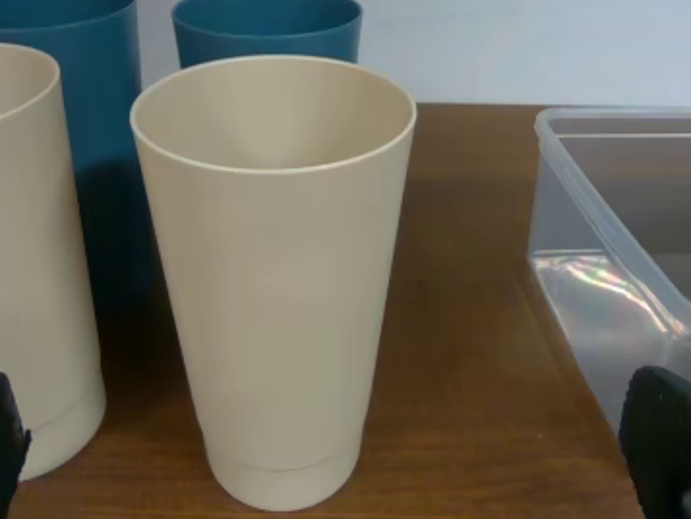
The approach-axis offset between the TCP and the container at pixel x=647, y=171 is 27.9 centimeters.
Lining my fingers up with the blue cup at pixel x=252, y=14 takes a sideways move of 4.0 centimeters to the left.
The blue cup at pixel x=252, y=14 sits 33.0 centimeters from the camera.
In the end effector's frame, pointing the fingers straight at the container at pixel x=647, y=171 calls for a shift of 19.6 centimeters to the right and 9.2 centimeters down.
